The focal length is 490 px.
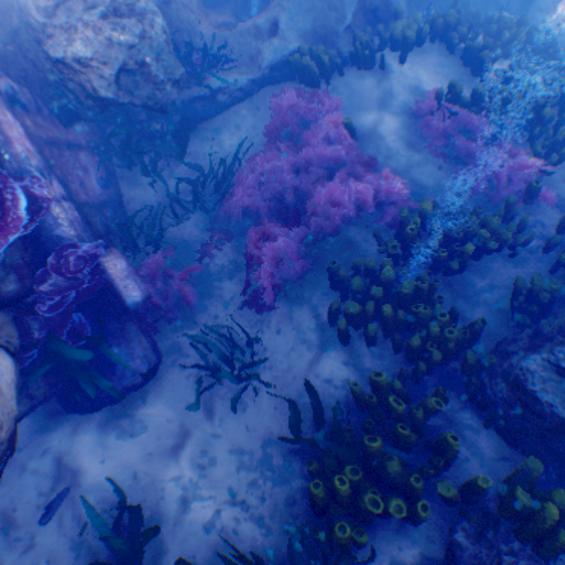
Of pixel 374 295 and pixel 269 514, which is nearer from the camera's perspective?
pixel 269 514

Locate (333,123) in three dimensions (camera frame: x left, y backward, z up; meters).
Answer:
(-0.85, -8.12, 2.71)

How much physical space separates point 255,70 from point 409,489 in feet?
25.0

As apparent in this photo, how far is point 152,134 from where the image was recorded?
848cm

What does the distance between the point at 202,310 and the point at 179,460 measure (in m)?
2.21

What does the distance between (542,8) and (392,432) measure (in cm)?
1270

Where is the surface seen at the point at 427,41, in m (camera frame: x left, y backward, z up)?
(-2.93, -9.70, 4.91)

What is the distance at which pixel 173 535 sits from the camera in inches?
207

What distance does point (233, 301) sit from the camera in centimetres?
724

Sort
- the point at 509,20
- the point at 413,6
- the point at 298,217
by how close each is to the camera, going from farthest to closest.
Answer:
the point at 413,6 > the point at 509,20 > the point at 298,217

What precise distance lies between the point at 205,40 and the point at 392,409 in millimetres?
7872

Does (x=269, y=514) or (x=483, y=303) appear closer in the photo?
(x=269, y=514)

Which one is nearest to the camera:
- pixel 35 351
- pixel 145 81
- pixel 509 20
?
pixel 35 351

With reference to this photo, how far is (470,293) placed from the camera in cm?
679

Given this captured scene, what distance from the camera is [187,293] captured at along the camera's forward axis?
7231 millimetres

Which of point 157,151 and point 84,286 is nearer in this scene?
point 84,286

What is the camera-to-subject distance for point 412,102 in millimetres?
8532

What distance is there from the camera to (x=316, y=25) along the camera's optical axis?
9.07 metres

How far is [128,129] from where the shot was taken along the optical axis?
7.51 metres

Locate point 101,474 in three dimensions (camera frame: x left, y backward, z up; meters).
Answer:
(2.19, -5.91, -2.29)

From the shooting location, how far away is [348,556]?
175 inches

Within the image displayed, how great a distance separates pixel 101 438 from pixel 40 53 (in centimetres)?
543

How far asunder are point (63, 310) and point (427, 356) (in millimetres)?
4428
